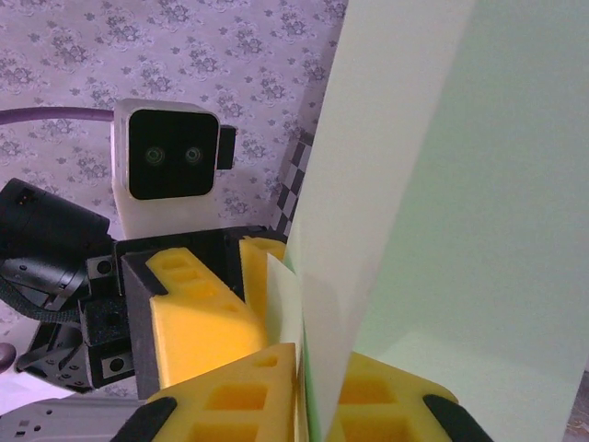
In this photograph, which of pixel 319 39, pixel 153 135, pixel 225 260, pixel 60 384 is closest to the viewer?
pixel 153 135

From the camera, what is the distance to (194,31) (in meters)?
0.596

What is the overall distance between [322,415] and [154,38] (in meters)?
0.664

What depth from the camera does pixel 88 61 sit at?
0.567 metres

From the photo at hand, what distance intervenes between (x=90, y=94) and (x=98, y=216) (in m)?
0.457

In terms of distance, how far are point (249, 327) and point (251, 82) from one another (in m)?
0.609

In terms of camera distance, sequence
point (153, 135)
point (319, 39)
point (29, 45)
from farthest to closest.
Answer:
point (319, 39)
point (29, 45)
point (153, 135)

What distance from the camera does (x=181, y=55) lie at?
0.602m

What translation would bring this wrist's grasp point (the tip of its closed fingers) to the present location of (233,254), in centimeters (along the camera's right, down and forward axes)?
(-3.2, -1.9, 8.8)

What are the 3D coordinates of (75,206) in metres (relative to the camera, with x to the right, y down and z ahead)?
(-0.137, -0.009, 0.222)

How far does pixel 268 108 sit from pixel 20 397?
0.546 m

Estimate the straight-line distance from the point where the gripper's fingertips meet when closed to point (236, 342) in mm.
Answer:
27

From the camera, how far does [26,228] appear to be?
195 mm

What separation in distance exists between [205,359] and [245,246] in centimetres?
6.0

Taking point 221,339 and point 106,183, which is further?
point 106,183

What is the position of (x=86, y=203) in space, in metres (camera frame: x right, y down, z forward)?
(-0.359, -0.030, 0.613)

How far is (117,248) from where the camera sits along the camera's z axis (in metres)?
0.157

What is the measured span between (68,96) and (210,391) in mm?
659

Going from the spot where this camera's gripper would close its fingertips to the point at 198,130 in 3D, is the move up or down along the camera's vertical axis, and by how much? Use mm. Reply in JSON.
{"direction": "up", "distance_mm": 79}

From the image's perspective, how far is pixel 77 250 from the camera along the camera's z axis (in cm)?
20.7

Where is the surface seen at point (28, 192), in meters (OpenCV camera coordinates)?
(-0.153, -0.016, 0.204)

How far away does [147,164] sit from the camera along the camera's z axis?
166 millimetres

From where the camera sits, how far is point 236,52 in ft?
2.046

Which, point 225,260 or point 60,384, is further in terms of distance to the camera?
point 60,384

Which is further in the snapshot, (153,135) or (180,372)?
(153,135)

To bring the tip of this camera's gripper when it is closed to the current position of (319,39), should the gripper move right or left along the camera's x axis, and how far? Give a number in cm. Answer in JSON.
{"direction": "right", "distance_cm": 4.3}

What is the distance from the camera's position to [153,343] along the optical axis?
118 millimetres
